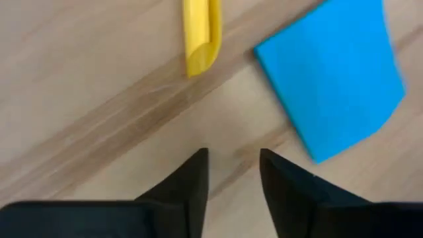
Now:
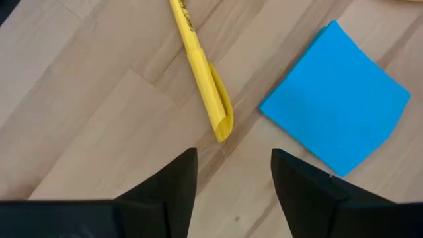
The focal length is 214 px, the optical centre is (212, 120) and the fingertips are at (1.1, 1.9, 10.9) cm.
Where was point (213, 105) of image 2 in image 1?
[197, 20]
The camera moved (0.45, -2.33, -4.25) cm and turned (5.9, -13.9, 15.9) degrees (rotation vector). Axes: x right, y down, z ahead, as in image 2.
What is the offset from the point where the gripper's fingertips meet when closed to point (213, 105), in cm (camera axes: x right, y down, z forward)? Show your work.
In image 1: (197, 20)
Lens distortion: small
Without the rotation = (197, 20) rotated by (-5.9, 13.9, -15.9) degrees = (225, 46)
Parallax in y = 46 − 105 = -59 px
Pixels from centre = 46 − 120 = -74 px
Depth = (focal length × move down − pixels from centre × move ahead) / parallax = (214 × (-2.33) − (-74) × (-4.25)) / (-59) = (-498.62 − 314.5) / (-59) = -813.12 / (-59) = 13.8 cm
Right of the camera = (x − centre x) × depth / focal length = (213 − 212) × 13.8 / 214 = 0.1 cm
Down from the camera = (y − centre y) × depth / focal length = (105 − 120) × 13.8 / 214 = -1.0 cm
Offset = (right, down, depth) − fingertips = (0.1, -1.0, 13.8) − (1.1, 1.9, 10.9) = (-1.0, -2.9, 2.9) cm
Would closing now pinch that exact spot? no
